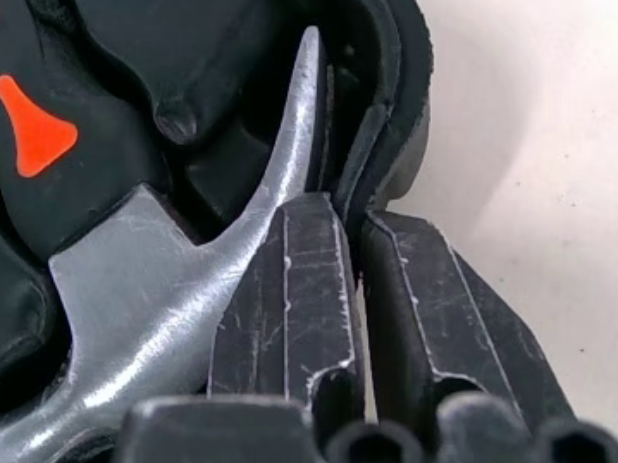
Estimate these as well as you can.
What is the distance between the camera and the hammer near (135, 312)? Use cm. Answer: 11.8
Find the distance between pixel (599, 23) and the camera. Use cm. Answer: 13.6
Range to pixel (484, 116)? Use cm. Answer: 13.6
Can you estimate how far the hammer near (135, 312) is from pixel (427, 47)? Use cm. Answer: 6.7
